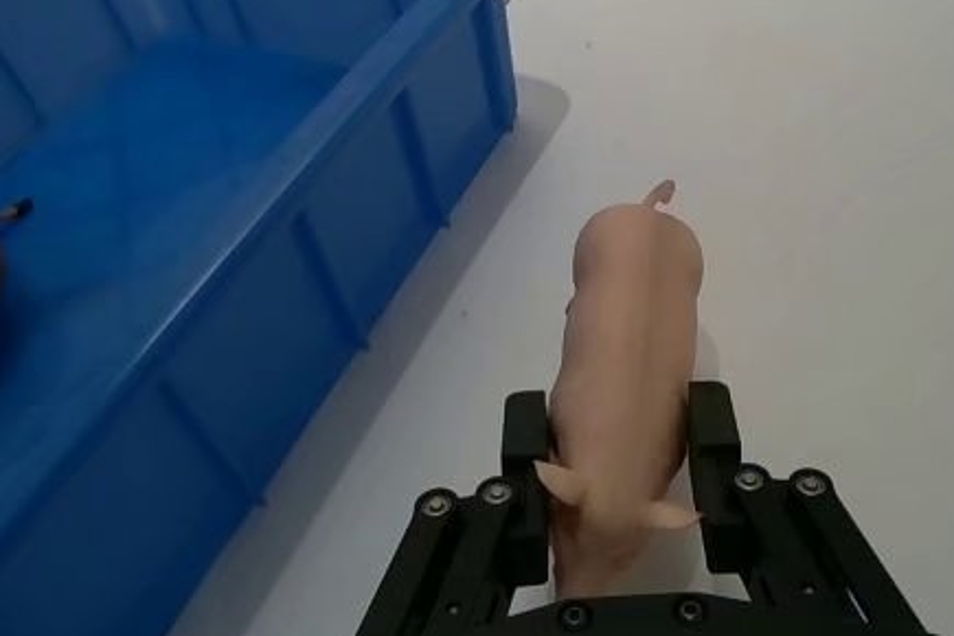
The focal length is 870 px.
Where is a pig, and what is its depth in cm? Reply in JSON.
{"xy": [619, 402], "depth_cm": 16.7}
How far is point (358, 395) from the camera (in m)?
0.223
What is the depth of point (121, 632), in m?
0.168
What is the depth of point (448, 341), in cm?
23.4
